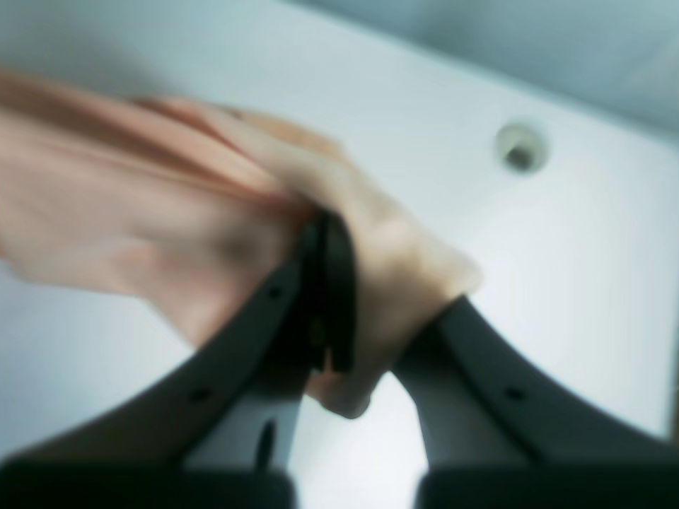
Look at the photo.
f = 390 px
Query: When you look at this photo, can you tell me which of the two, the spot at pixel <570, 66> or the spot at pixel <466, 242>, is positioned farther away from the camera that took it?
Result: the spot at pixel <570, 66>
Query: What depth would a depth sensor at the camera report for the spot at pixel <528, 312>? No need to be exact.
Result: 401 mm
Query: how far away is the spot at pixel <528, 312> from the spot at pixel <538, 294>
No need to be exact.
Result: 24 mm
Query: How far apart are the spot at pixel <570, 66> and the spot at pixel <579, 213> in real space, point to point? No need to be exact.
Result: 203 mm
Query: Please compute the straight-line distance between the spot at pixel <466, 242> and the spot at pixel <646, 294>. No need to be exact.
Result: 217 mm
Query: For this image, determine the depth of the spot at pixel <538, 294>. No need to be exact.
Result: 407 mm
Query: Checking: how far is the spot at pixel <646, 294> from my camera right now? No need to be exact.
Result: 417 mm
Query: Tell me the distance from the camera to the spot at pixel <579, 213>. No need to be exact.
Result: 433 mm
